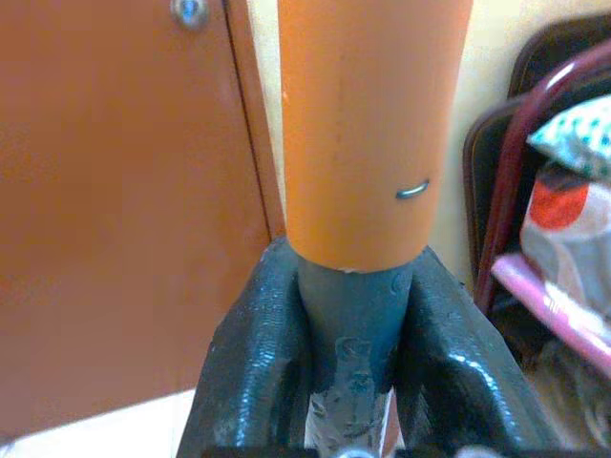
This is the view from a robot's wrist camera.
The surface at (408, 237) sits 5.9 centimeters from the camera.
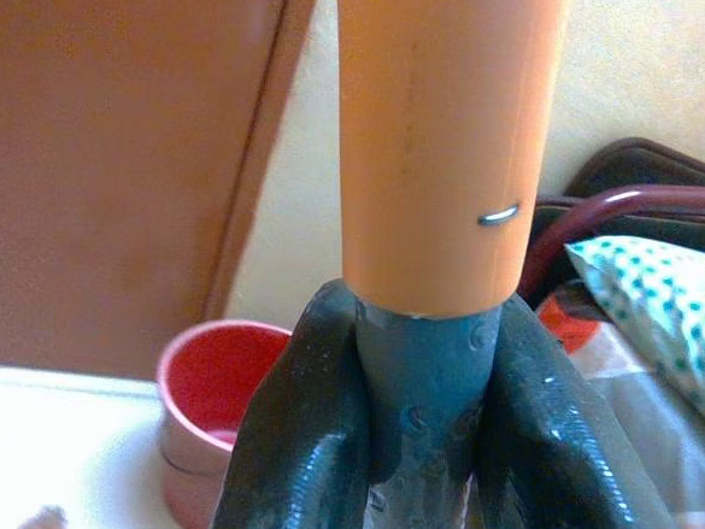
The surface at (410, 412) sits 6.6 centimeters from the camera.
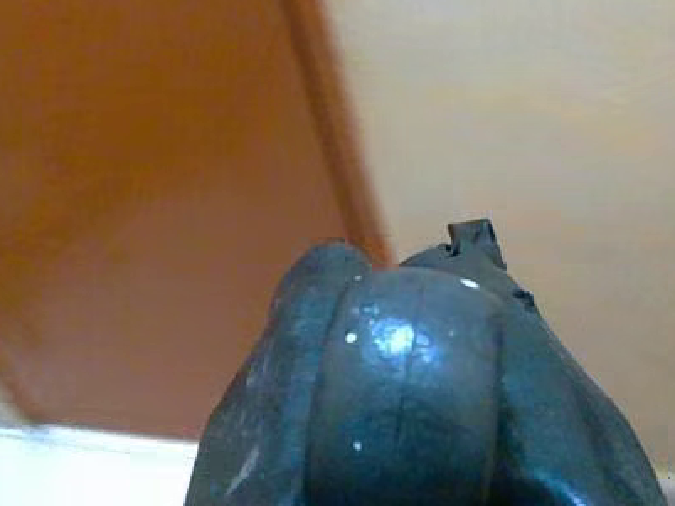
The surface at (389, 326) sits 6.2 centimeters from the camera.
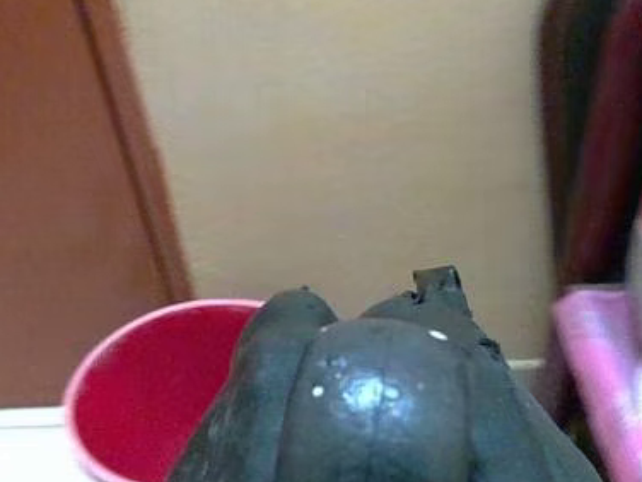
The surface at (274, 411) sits 6.4 centimeters from the camera.
